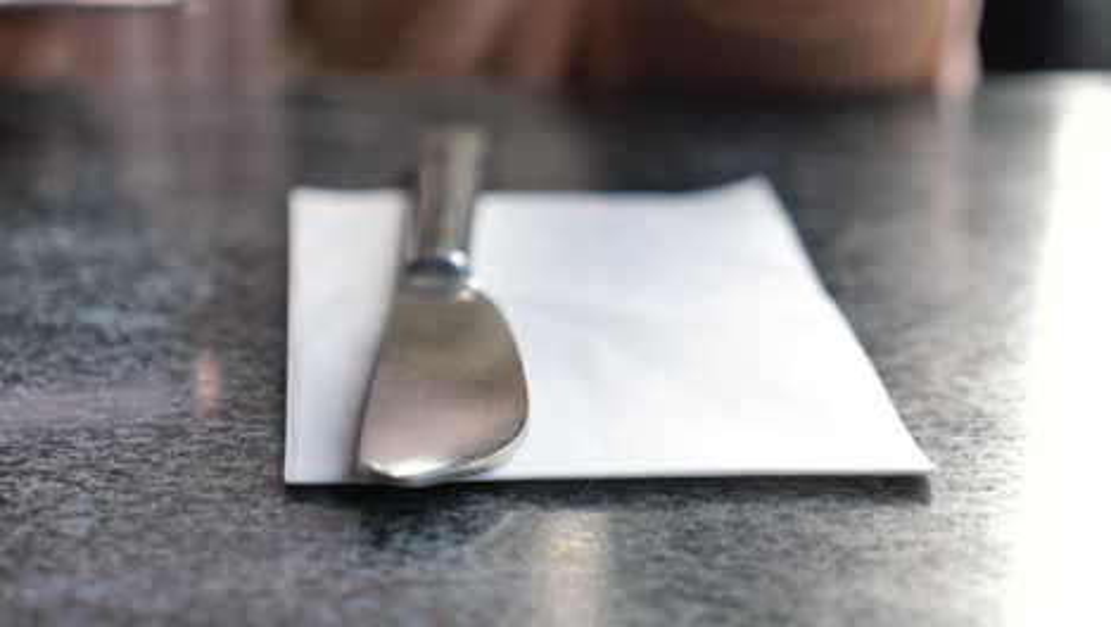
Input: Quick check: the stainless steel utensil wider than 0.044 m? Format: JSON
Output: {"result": false}
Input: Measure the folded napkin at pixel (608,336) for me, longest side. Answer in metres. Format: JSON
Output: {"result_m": 0.132}
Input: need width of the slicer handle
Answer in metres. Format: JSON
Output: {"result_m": 0.015}
